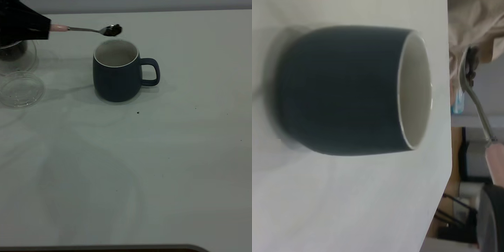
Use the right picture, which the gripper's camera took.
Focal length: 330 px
the cup seen at column 347, row 89 width estimate: 11.3 cm.
range to the cup seen at column 347, row 89: 19.4 cm.
